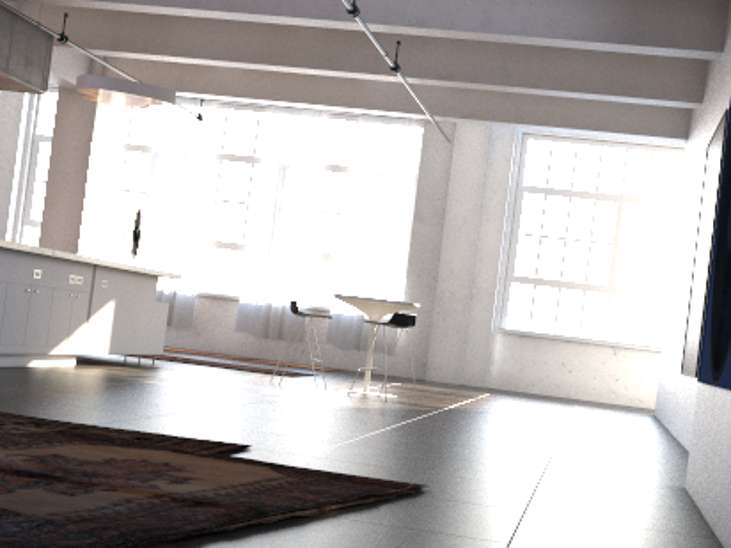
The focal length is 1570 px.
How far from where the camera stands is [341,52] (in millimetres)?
17651

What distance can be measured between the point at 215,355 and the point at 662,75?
7.81 m

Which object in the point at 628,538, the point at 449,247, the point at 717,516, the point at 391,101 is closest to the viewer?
the point at 628,538

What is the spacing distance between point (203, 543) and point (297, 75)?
54.6 feet

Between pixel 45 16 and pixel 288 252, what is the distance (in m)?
6.29

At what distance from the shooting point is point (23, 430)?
682 cm

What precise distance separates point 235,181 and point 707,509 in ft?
56.4

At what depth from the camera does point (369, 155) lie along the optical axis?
23.2 m

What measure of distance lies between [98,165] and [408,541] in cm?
1693

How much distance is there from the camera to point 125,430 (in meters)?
7.56

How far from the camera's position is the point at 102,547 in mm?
3860

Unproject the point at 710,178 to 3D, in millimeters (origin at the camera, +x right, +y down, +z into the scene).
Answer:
(2953, -823, 13700)

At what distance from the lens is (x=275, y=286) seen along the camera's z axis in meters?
23.2

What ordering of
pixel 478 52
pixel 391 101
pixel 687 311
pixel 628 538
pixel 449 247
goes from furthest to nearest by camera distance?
1. pixel 449 247
2. pixel 391 101
3. pixel 478 52
4. pixel 687 311
5. pixel 628 538

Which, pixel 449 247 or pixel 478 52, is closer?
pixel 478 52

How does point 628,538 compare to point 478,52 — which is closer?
point 628,538

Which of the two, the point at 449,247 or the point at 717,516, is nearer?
the point at 717,516

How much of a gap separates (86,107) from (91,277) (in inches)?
301

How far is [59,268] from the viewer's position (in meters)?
12.9

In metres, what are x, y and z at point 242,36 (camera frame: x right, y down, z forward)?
(-1.41, -2.71, 17.83)

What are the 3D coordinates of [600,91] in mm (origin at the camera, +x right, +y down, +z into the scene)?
(2533, -1980, 17202)

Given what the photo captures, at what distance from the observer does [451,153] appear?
2306 cm

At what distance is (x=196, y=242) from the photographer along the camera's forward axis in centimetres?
2345
